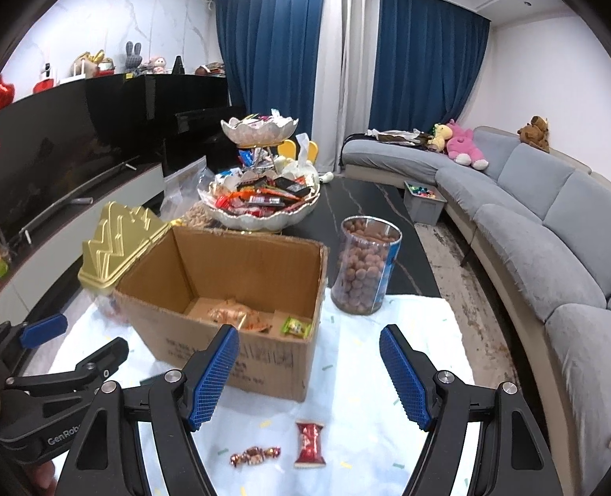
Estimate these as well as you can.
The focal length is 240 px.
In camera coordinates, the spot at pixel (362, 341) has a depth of 0.35 metres.
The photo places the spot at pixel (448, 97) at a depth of 1.86 metres.
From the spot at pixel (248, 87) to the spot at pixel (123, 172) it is 1.59 metres.
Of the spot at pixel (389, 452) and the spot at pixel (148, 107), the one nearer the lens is the spot at pixel (389, 452).
